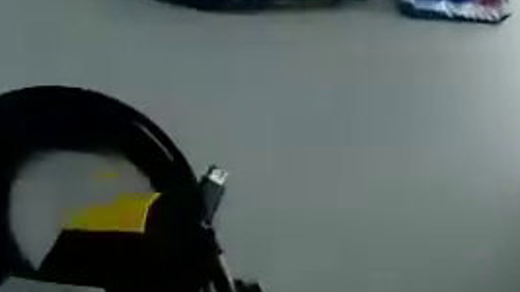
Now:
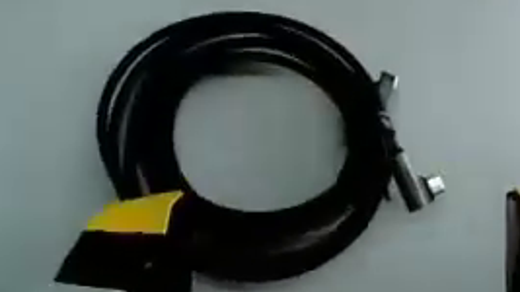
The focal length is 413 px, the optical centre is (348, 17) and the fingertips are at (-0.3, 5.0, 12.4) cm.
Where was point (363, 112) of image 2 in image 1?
[181, 212]
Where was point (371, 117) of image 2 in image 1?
[191, 217]
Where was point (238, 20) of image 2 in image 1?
[65, 96]
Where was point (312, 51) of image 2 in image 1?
[137, 139]
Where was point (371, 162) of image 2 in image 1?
[184, 264]
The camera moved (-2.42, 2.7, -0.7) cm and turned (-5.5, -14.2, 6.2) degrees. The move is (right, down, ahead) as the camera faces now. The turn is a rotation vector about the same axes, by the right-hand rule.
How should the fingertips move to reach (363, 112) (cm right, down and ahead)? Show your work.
In image 1: (181, 212)
Lens distortion: too large to triangulate
Depth ≈ 15.7 cm
Right of the camera = (x - centre x) * depth / focal length = (363 - 348) * 15.7 / 413 = 0.6 cm
Down from the camera = (y - centre y) * depth / focal length = (112 - 17) * 15.7 / 413 = 3.6 cm
From the fingertips = (right, down, depth) - fingertips = (0.6, 3.6, 15.7) - (-0.3, 5.0, 12.4) = (0.9, -1.4, 3.3) cm
Between the fingers? no
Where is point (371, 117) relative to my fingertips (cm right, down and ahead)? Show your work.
In image 1: (191, 217)
Lens distortion: too large to triangulate
Depth ≈ 15.5 cm
Right of the camera ≈ 0.8 cm
Down from the camera ≈ 3.9 cm
From the fingertips = (right, down, depth) - fingertips = (0.8, 3.9, 15.5) - (-0.3, 5.0, 12.4) = (1.1, -1.1, 3.1) cm
Between the fingers? no
